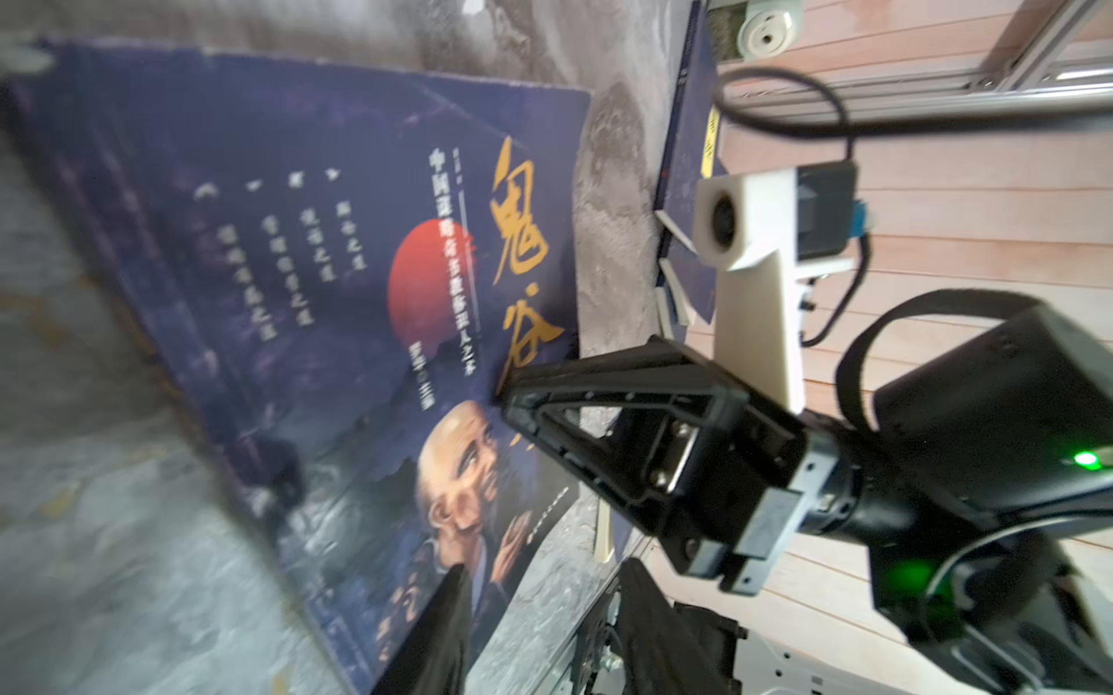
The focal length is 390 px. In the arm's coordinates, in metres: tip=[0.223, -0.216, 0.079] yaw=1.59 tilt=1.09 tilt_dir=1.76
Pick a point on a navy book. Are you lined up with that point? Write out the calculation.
Navy book: at (322, 218)
Going straight down, the gripper lands at: (394, 505)
Error right in the picture ~ -0.010 m
Error up in the picture ~ 0.078 m
Picture right, in the arm's axes = (cos(yaw), sin(yaw)) = (cos(1.59), sin(1.59)) = (-0.019, 1.000)
Picture up, in the arm's axes = (-sin(yaw), cos(yaw)) = (-1.000, -0.019)
Move = error right * picture right + error up * picture up = -0.010 * (-0.019, 1.000) + 0.078 * (-1.000, -0.019) = (-0.078, -0.011) m
Goal = tip + move = (0.223, -0.216) + (-0.078, -0.011) = (0.145, -0.227) m
Length of the move = sqrt((-0.078)**2 + (-0.011)**2) = 0.079 m
Lined up (within 0.02 m)? 0.079 >= 0.02, so no
